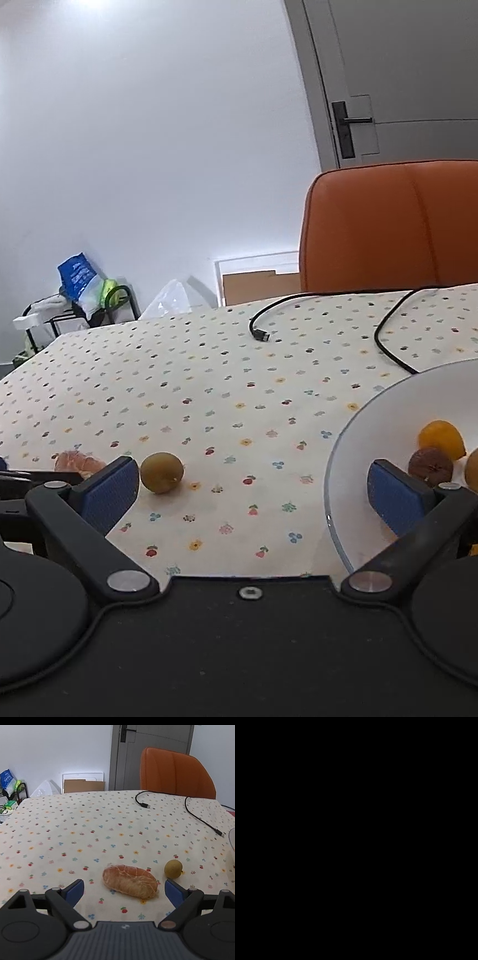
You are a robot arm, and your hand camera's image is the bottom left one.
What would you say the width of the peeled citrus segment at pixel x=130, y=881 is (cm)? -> I'd estimate 3.6 centimetres.
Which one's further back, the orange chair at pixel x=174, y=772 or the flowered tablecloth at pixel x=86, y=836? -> It would be the orange chair.
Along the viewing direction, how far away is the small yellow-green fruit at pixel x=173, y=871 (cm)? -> It's about 19.2 centimetres away.
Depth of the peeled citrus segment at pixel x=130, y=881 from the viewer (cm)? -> That's 17.5 centimetres.
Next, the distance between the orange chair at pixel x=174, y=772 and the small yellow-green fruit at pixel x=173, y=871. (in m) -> Estimated: 0.575 metres.
